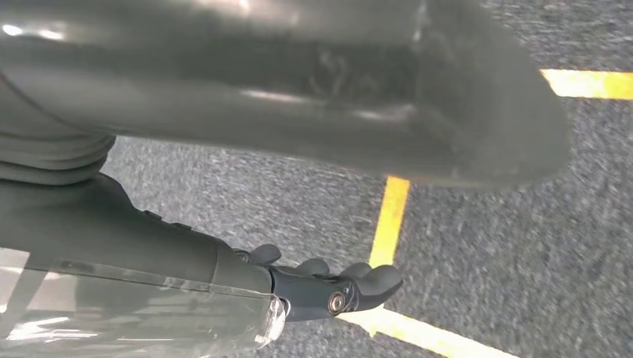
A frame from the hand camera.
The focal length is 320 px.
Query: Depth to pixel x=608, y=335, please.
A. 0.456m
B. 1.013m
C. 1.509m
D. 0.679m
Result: A. 0.456m
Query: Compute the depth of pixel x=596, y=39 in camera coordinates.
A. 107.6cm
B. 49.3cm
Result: B. 49.3cm
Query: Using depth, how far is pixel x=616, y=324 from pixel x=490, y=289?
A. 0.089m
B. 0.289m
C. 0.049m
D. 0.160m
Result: D. 0.160m
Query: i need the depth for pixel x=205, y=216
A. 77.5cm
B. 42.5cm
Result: A. 77.5cm
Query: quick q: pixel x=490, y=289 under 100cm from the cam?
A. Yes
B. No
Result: A. Yes
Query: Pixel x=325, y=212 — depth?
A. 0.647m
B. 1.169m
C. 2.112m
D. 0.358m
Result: A. 0.647m
